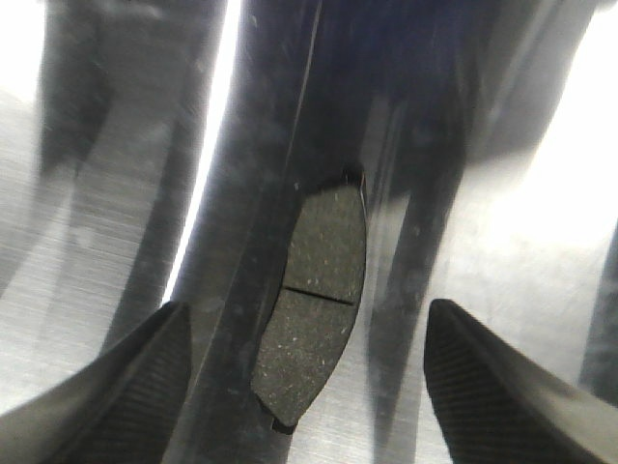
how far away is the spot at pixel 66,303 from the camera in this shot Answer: about 21.9 cm
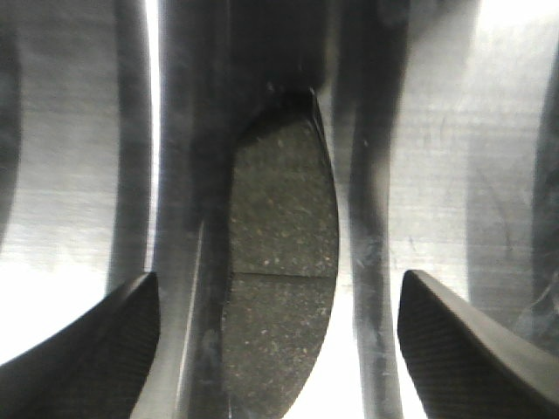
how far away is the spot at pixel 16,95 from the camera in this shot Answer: about 14.3 cm
